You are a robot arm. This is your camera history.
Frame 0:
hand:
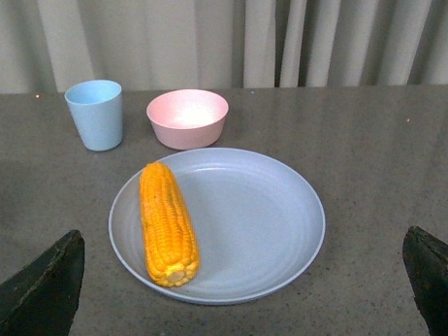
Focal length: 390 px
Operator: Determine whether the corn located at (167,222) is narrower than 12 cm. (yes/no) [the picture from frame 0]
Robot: Yes
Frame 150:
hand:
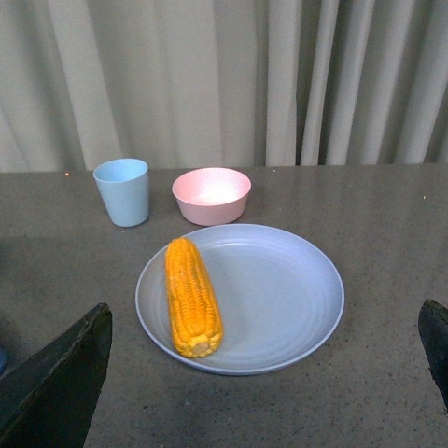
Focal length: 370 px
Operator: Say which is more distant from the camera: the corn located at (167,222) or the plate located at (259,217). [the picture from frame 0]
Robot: The plate
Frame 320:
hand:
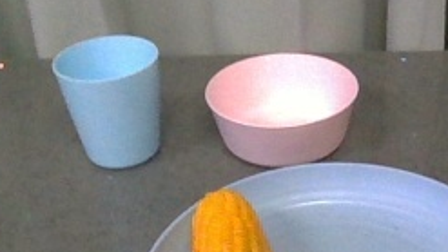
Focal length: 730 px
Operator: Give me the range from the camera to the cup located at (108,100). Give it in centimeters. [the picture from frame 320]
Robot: 50.4 cm
